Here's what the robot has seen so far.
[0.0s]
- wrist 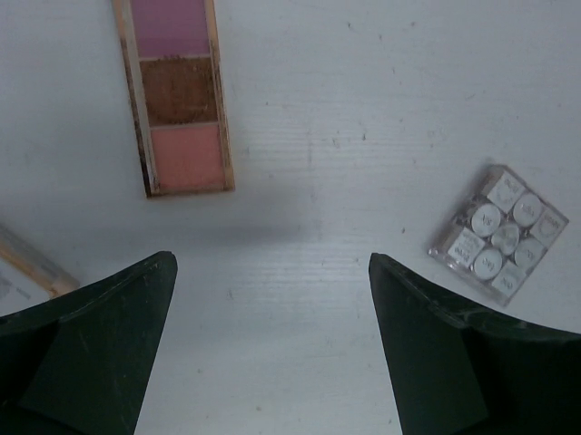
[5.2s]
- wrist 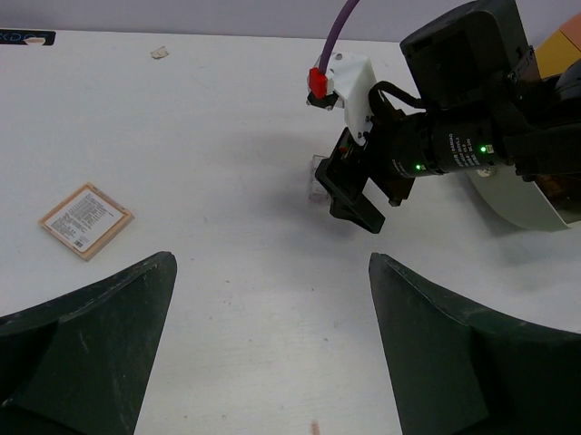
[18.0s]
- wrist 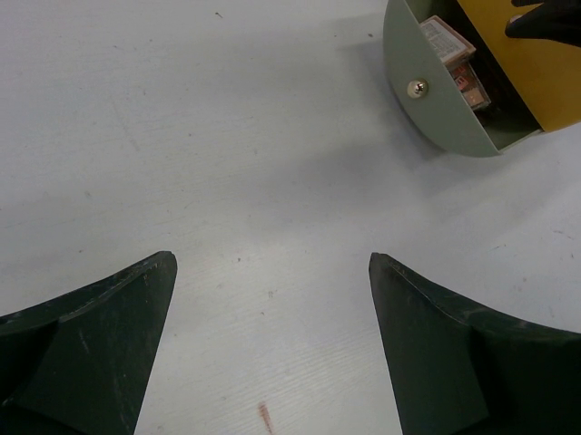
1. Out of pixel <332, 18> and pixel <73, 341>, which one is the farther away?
pixel <332, 18>
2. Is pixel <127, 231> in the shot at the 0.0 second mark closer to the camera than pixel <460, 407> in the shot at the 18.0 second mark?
no
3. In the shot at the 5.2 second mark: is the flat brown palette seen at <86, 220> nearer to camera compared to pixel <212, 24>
yes
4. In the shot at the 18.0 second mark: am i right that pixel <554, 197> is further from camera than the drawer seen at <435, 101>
yes
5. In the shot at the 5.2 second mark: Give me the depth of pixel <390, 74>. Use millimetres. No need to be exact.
612
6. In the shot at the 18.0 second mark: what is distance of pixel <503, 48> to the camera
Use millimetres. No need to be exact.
381
